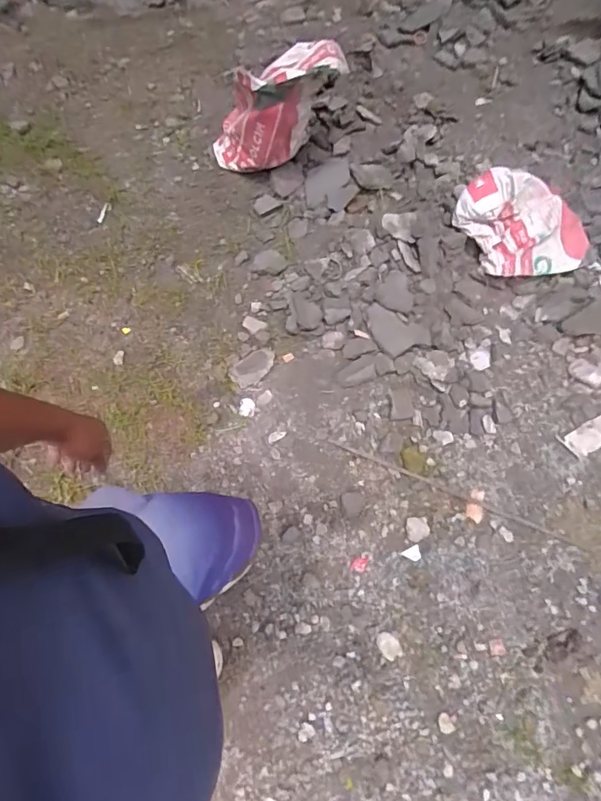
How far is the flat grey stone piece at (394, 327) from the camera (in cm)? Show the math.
Edges: (366, 311), (431, 343)
Physical size ~ 25.1 cm
Apparent size = sqrt((431 - 366)**2 + (343 - 311)**2) = 72 px
Focal length ~ 470 px
Distance from the camera = focal length * physical size / apparent size = 470 * 25.1 / 72 = 163.8 cm
